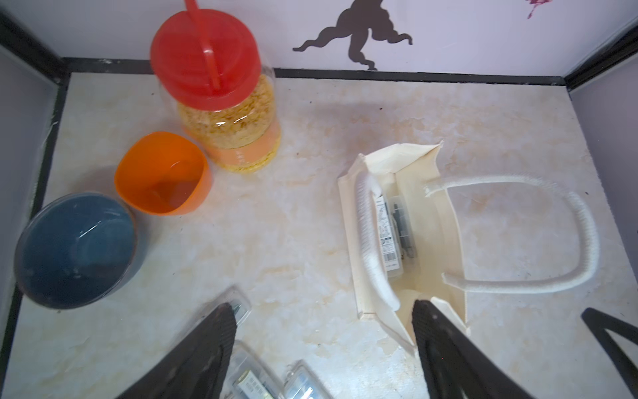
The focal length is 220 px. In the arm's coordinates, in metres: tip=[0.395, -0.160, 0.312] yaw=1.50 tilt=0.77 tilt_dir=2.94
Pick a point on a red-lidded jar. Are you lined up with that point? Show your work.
Red-lidded jar: at (207, 55)
Going straight down, the gripper lands at: (298, 278)
Error right in the image ≈ -0.091 m
Error up in the image ≈ 0.182 m
Image right, in the arm's axes = (cos(yaw), sin(yaw)) = (cos(1.50), sin(1.50)) = (0.071, 0.997)
Image up, in the arm's axes = (-sin(yaw), cos(yaw)) = (-0.997, 0.071)
Move = error right * image right + error up * image up = -0.091 * (0.071, 0.997) + 0.182 * (-0.997, 0.071) = (-0.188, -0.078) m
Goal = tip + move = (0.395, -0.160) + (-0.188, -0.078) = (0.207, -0.238) m
Length of the move = sqrt((-0.188)^2 + (-0.078)^2) = 0.204 m
Lined up (within 0.02 m)? 0.204 >= 0.02, so no
